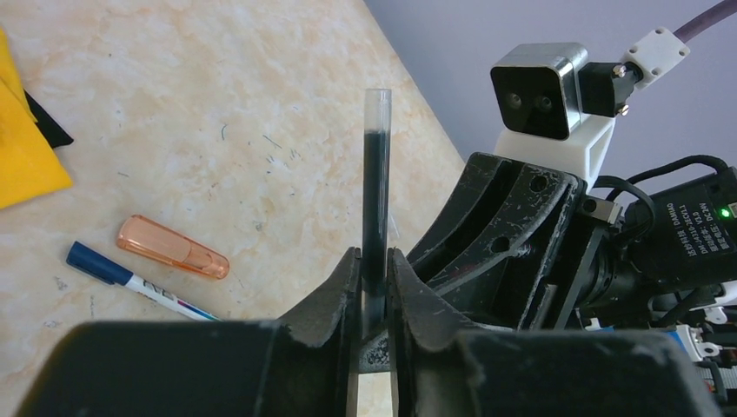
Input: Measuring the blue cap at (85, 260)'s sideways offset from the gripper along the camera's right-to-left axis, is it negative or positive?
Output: positive
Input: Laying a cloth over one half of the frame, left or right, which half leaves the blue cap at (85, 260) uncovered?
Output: right
